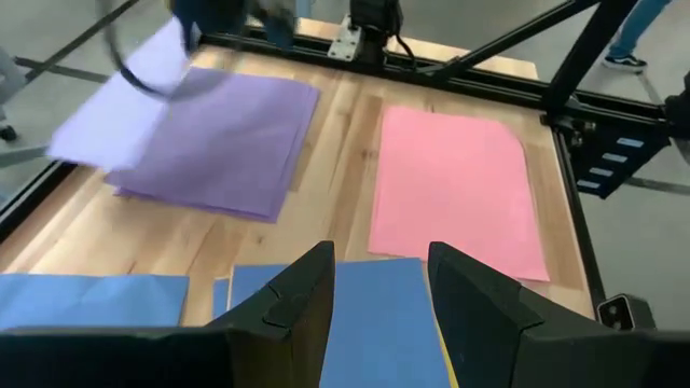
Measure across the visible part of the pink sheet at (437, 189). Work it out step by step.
Real size ≈ 23.9 cm
Opposite edges: (376, 180), (532, 203)
Apparent size = √((532 - 376)² + (203 - 180)²) = 158 px
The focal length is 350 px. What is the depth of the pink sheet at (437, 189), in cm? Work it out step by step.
Depth = focal length × real size / apparent size = 350 × 23.9 / 158 = 52.9 cm
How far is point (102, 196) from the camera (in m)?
0.472
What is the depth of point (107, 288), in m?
0.396
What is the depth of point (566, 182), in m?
0.559
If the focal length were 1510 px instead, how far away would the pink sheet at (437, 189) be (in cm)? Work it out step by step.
Depth = focal length × real size / apparent size = 1510 × 23.9 / 158 = 228.4 cm
